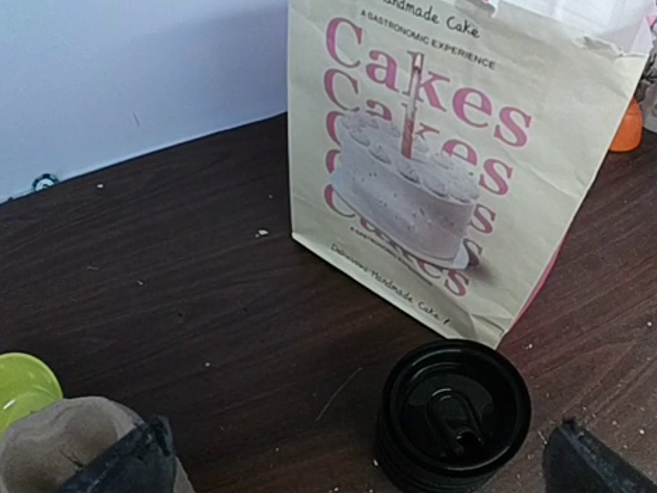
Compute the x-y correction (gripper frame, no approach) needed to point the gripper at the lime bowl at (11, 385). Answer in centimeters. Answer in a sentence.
You'd move 27.4 cm left and 15.9 cm down.
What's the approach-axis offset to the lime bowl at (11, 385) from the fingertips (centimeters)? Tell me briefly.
The lime bowl: 13.8 cm.
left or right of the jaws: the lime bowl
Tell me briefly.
Left, no doubt.
